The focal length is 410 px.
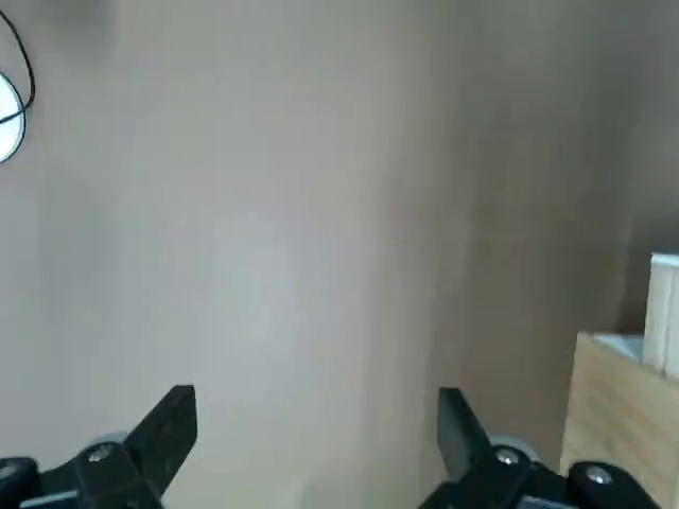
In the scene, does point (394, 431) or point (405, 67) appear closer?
point (405, 67)

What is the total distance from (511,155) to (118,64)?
1.804 ft

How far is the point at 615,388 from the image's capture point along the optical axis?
20.23 inches

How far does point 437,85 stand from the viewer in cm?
55.0

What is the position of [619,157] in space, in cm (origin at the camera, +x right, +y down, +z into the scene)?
(38.2, -14.2, 56.0)

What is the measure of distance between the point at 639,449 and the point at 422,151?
44.3 cm

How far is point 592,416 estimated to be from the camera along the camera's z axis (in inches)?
21.89

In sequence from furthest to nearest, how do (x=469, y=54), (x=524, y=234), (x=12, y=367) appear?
(x=12, y=367) → (x=524, y=234) → (x=469, y=54)

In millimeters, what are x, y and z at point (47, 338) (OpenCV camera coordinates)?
(-443, 118, 614)

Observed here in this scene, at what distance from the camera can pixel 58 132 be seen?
1.862 ft

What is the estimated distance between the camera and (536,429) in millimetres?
623

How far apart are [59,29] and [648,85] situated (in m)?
0.791

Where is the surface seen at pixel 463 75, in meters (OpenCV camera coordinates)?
(0.163, -0.247, 0.547)

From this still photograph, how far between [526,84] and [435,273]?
0.925 ft

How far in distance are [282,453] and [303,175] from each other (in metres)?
0.425

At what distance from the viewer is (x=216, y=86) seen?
55.5cm

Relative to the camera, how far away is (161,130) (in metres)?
0.565

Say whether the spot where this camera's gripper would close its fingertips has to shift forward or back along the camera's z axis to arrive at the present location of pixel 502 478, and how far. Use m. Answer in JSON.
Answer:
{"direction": "back", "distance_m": 0.068}

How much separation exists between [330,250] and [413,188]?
145 mm

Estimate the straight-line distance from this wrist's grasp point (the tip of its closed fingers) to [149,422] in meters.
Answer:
0.062

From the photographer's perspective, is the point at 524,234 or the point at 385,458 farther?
the point at 385,458

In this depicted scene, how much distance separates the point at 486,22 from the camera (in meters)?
0.537

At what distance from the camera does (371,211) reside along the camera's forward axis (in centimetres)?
57.7

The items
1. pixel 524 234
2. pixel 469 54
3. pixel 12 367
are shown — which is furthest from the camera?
pixel 12 367

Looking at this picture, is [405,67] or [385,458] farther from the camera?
[385,458]

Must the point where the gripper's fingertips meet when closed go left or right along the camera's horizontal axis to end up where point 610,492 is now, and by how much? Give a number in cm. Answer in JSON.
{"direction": "right", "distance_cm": 6.4}

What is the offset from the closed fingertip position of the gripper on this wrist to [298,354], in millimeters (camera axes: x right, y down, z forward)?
(-55, 89, 455)
